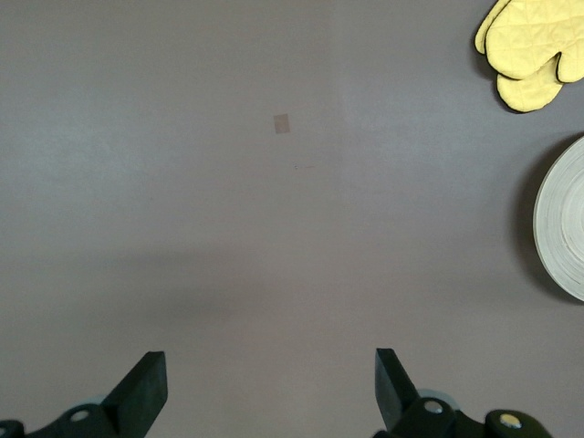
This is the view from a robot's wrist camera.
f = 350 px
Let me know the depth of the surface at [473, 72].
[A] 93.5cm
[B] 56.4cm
[B] 56.4cm

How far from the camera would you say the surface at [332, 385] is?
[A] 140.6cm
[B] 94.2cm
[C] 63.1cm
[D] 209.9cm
[C] 63.1cm

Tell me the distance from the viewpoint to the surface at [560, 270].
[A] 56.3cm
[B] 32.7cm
[A] 56.3cm

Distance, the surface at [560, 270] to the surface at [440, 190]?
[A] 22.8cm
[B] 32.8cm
[A] 22.8cm

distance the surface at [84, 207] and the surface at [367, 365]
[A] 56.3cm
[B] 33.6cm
[A] 56.3cm

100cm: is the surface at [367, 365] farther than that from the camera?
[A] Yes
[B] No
[B] No

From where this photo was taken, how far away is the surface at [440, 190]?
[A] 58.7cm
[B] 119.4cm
[A] 58.7cm

